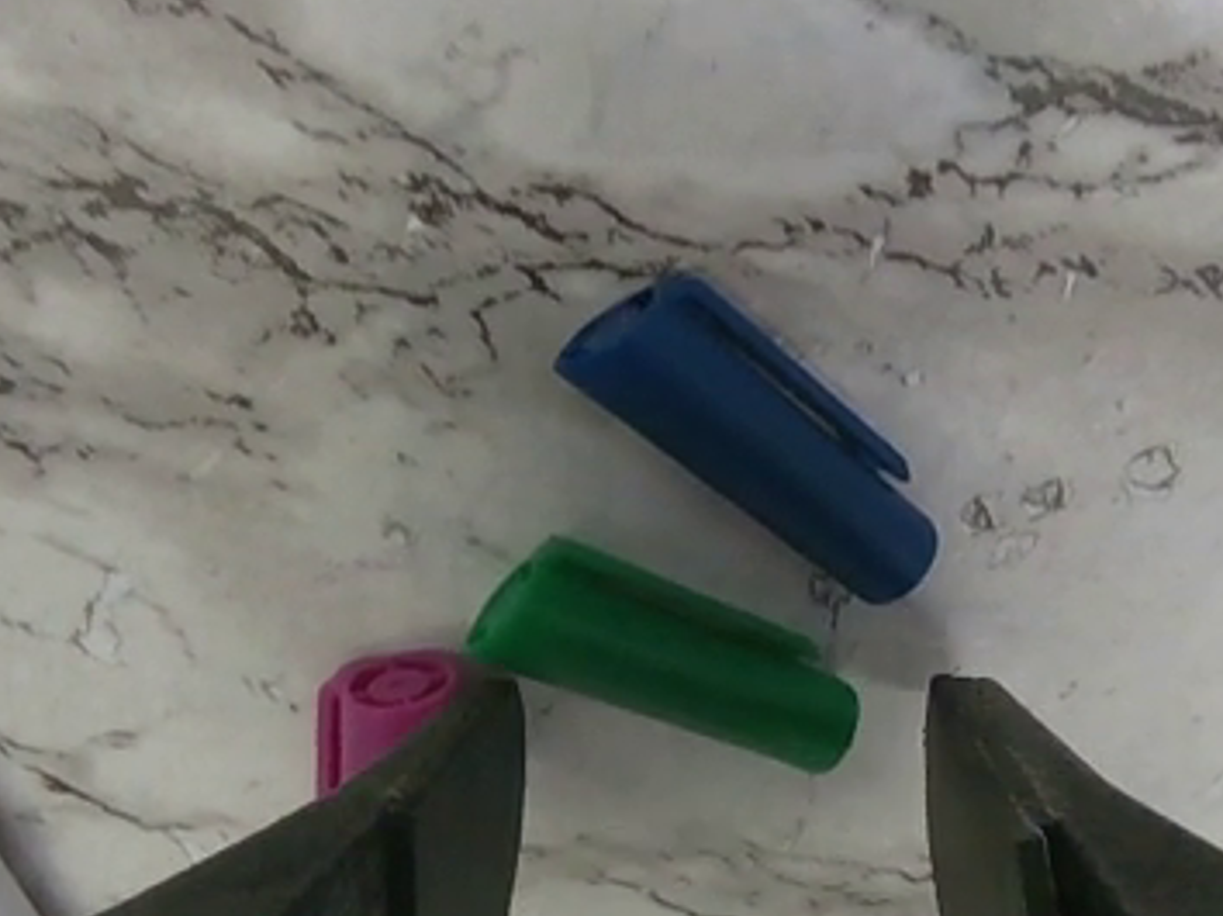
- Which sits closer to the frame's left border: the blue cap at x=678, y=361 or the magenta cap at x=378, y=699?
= the magenta cap
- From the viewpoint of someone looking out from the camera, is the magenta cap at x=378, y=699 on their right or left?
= left
